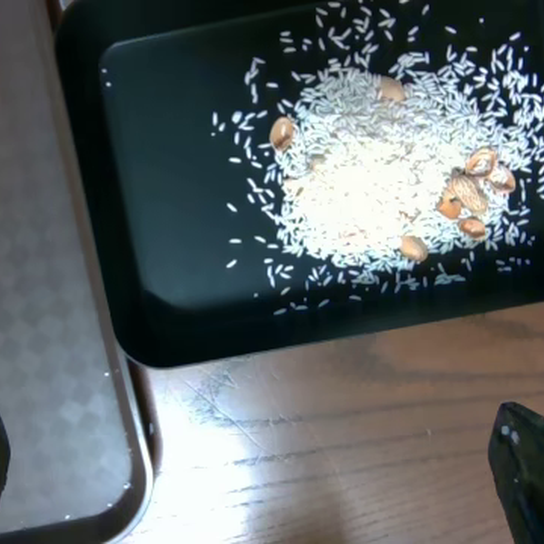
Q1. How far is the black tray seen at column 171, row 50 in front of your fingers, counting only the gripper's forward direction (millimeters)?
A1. Close to 224 mm.

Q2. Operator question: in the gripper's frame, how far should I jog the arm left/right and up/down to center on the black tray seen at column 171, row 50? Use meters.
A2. Go 0.039 m left and 0.069 m up.

